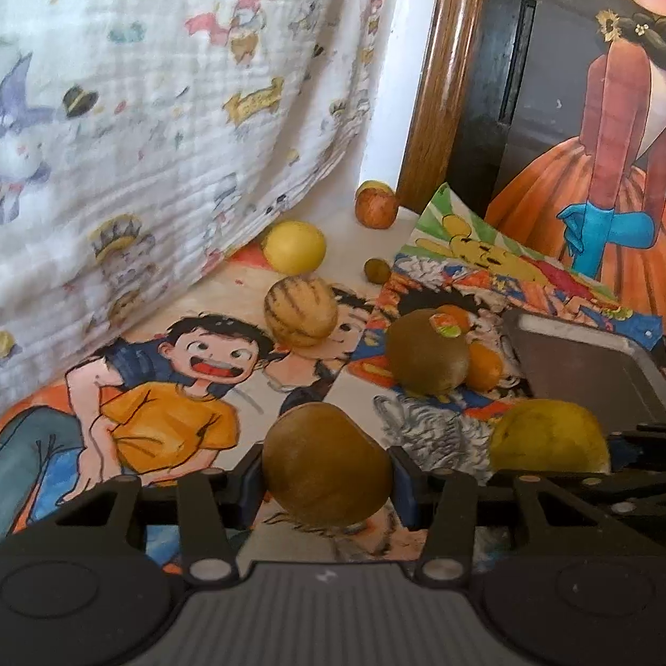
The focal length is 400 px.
If my eyes are on the brown kiwi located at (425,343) and I'm where the camera is, should I glance left or right to spot the pale yellow ball-shaped fruit located at (295,247)?

Left.

If the brown kiwi were nudged slightly to the left in the image, would the gap between it and the pale yellow ball-shaped fruit located at (295,247) in the photo shrink?

Yes.

In a camera coordinate system whose z axis points into the scene, would the brown kiwi sit at a lower z than the pale yellow ball-shaped fruit located at (295,247)?

Yes.

In a nearest-first ordering of the pale yellow ball-shaped fruit located at (295,247) and the brown kiwi by distance from the camera, would placing the brown kiwi first be correct or wrong?

Correct.

